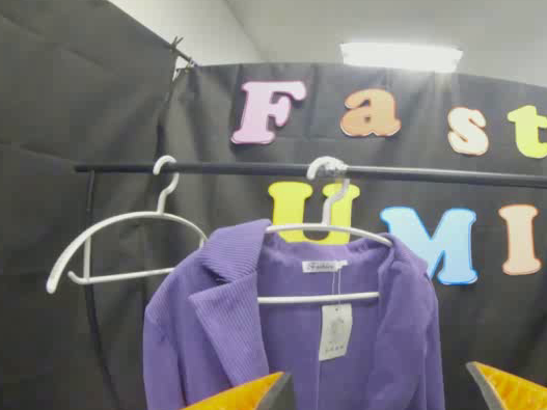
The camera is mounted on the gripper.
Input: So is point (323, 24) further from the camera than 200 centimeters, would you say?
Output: yes
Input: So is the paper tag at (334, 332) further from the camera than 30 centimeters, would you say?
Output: yes
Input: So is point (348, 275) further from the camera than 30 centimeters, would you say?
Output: yes
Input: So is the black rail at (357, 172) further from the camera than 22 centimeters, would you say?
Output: yes
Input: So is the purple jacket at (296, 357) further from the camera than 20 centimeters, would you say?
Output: yes
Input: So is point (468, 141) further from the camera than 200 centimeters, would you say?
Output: no
